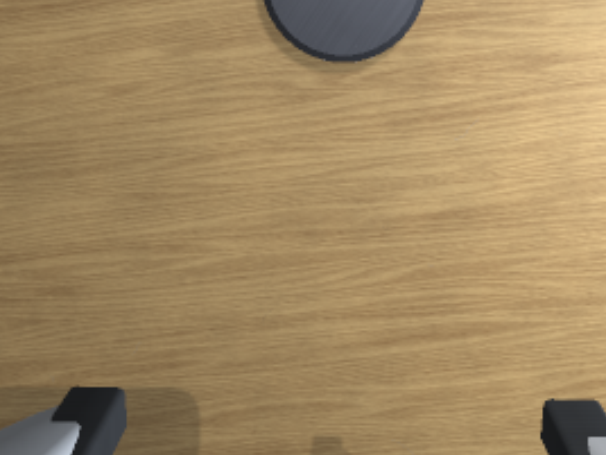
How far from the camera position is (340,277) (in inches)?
18.45

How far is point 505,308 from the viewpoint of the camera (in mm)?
468

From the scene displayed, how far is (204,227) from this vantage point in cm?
46.4

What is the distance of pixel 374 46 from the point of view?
0.394 metres

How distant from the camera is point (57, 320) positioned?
0.487m

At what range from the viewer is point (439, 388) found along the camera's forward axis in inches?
19.13
